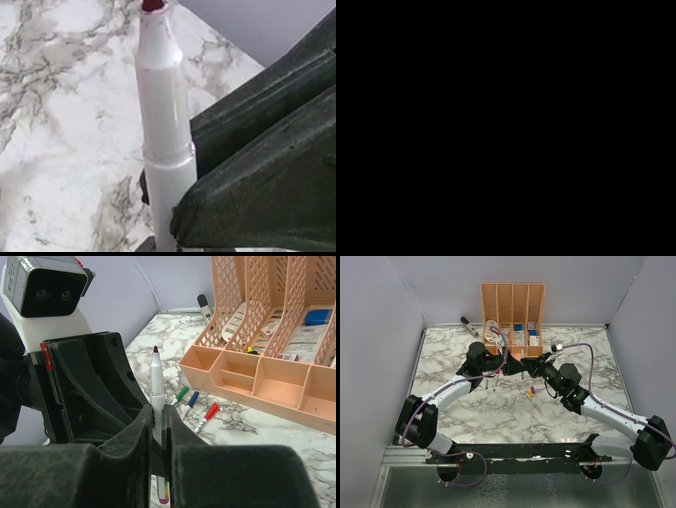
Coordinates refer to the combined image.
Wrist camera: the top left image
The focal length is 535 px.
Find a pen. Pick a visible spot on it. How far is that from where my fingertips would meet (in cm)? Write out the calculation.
Where the fingertips would meet: pixel (184, 249), depth: about 14.9 cm
Pen: pixel (157, 94), depth: about 9.7 cm
Ahead = object depth - fingertip depth = 9.7 - 14.9 = -5.2 cm
Right of the fingertips: about -0.2 cm
Down from the fingertips: about -3.4 cm
Distance = sqrt(ahead^2 + right^2 + down^2) = sqrt((-5.2)^2 + (-0.2)^2 + (-3.4)^2) = 6.2 cm
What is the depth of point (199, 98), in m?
0.597
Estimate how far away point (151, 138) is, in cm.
10.4
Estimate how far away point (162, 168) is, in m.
0.106
